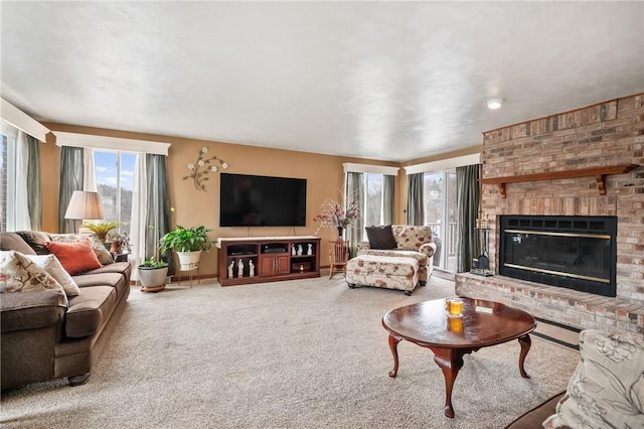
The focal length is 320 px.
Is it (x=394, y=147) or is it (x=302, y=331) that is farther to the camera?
(x=394, y=147)

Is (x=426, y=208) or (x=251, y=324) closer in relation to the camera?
(x=251, y=324)

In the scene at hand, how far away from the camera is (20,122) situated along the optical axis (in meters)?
3.59

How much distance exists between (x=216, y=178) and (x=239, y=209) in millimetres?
651

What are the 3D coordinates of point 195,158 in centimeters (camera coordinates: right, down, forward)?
(-208, -92, 523)

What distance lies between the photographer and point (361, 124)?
4234 millimetres

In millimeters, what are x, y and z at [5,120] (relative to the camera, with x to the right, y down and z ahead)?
(-3292, -979, 3307)

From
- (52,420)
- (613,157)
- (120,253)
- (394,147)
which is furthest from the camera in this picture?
(394,147)

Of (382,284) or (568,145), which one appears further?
(382,284)

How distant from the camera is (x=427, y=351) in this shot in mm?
2641

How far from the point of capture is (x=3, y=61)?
2.58 meters

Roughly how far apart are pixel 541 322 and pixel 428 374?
77.7 inches

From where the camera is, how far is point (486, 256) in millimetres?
4449

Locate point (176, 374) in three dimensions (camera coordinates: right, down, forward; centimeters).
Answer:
(-103, 113, 226)

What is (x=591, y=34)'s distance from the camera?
2055mm

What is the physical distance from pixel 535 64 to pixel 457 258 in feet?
12.6

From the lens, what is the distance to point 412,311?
2443mm

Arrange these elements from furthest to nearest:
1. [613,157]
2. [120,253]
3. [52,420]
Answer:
[120,253], [613,157], [52,420]

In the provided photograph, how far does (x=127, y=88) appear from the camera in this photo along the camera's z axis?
3092mm

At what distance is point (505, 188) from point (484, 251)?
920mm

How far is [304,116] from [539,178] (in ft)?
9.61

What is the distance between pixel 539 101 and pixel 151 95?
4.00m

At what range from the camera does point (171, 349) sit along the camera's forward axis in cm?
265
